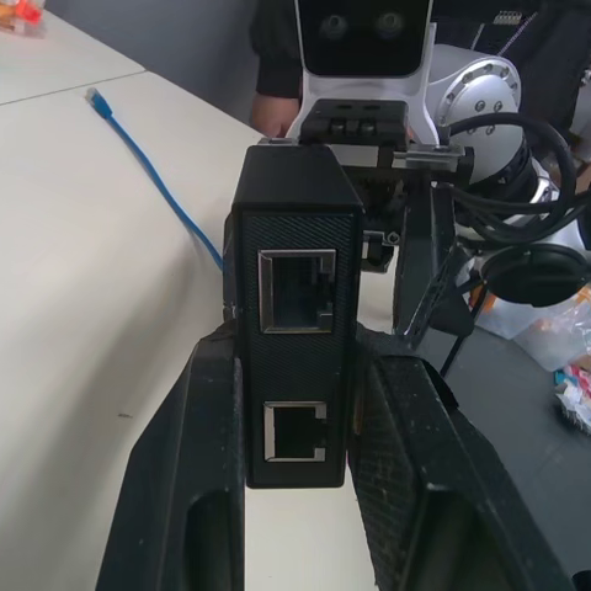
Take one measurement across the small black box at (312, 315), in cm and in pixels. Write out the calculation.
Actual size ~ 2.0 cm
Edge pixels: (237, 315), (355, 315)
Size in pixels = 355 - 237 = 118 px
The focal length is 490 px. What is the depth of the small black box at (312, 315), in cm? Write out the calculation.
Distance from the camera = focal length * actual size / size in pixels = 490 * 2.0 / 118 = 8.3 cm
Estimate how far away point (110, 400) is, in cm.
22.7
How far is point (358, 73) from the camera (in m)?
0.170
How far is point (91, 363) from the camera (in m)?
0.238
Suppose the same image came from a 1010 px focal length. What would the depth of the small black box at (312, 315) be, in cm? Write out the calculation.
Distance from the camera = focal length * actual size / size in pixels = 1010 * 2.0 / 118 = 17.1 cm
